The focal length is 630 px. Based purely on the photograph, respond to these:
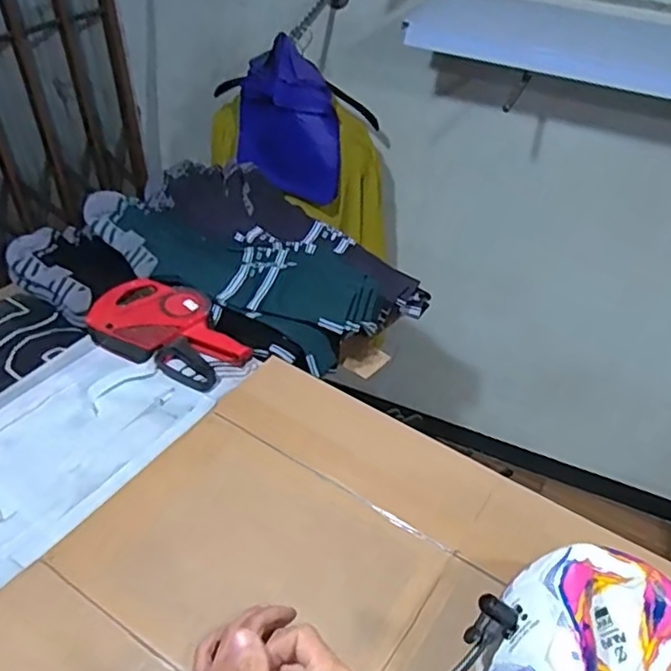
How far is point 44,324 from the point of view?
1.067 m

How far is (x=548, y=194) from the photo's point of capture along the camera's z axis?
1734mm

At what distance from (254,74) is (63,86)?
2.986ft

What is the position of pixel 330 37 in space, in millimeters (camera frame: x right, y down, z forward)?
(-8, -784, 1760)

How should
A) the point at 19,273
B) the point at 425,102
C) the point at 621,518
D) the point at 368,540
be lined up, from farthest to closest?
the point at 621,518, the point at 425,102, the point at 19,273, the point at 368,540

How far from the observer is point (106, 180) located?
242.4cm

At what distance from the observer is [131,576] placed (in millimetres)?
644

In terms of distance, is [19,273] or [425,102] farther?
[425,102]

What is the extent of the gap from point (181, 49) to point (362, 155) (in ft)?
2.638

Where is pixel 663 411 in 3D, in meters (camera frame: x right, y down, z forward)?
(0.966, 0.225, 1.786)

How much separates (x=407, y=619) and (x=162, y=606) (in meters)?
0.246

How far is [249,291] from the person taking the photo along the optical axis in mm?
1094

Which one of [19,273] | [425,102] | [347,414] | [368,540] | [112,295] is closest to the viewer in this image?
[368,540]

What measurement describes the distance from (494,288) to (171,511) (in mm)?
1439

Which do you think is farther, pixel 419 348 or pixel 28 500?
pixel 419 348

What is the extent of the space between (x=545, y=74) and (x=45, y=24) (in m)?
1.487

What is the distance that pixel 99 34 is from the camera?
7.301ft

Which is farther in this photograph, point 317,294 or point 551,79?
point 551,79

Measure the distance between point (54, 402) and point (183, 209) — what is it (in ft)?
1.854

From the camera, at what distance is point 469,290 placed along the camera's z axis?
195.4cm

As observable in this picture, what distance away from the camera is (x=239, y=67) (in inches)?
77.13

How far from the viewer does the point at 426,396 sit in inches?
82.53

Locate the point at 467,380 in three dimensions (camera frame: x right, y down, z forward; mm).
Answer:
(438, 154, 2059)
